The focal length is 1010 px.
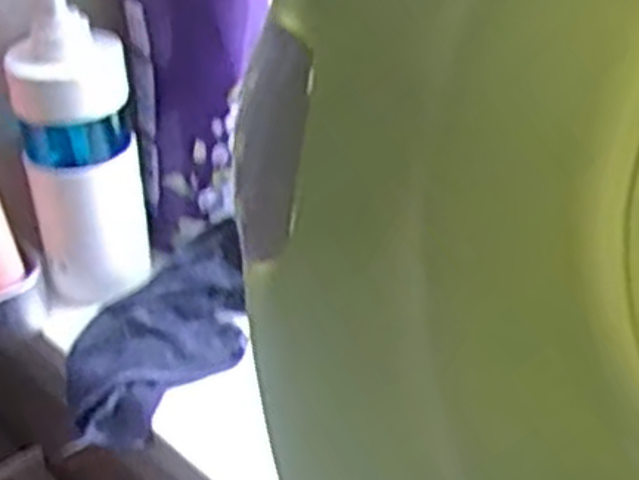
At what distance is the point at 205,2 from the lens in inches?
25.57

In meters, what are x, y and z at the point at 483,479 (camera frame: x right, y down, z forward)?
(0.108, 0.157, 0.670)

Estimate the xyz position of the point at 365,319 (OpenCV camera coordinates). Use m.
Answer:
(0.026, 0.045, 0.573)

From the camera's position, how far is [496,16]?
46.3cm

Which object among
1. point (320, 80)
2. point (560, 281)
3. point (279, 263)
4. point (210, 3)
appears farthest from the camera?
point (210, 3)

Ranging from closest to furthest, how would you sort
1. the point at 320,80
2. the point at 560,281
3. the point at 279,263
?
the point at 320,80 < the point at 279,263 < the point at 560,281

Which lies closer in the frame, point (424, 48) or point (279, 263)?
point (424, 48)

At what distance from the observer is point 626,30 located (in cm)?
48.7

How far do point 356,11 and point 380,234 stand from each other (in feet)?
0.448

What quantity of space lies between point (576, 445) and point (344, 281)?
223mm

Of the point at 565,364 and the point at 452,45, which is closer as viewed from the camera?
the point at 452,45

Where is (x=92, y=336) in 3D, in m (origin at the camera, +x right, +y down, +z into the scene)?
(-0.149, 0.063, 0.660)

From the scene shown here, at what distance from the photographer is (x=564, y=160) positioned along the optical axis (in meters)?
0.541

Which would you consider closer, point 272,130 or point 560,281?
point 272,130

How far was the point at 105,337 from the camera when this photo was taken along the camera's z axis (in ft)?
2.146

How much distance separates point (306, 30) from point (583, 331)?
277 millimetres

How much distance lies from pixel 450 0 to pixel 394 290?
0.580 ft

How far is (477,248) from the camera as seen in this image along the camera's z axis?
1.847 feet

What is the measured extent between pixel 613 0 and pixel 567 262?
0.166m

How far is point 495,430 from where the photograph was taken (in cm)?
65.1

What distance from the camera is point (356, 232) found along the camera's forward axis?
52.7 cm

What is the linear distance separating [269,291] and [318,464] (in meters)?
0.154

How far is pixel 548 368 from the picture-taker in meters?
0.631
